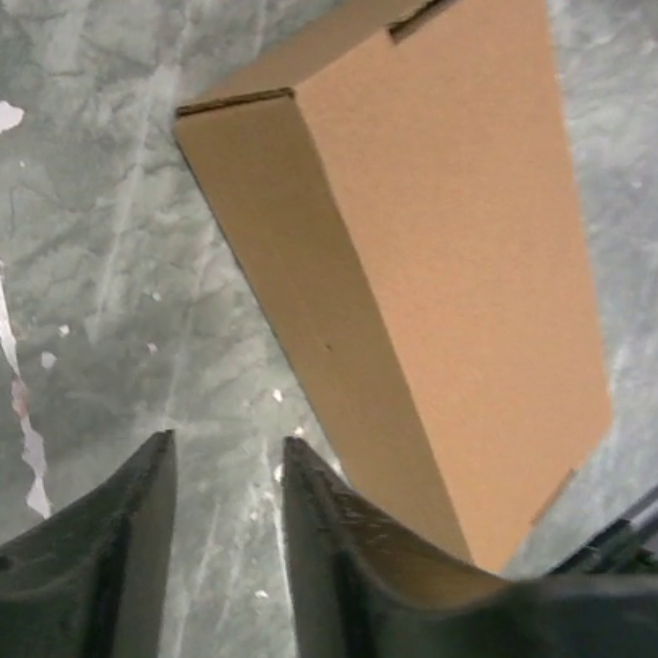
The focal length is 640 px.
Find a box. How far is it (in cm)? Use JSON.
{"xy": [383, 164], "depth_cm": 15.1}
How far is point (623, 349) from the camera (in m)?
0.367
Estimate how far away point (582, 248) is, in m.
0.212
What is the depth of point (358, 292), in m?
0.163
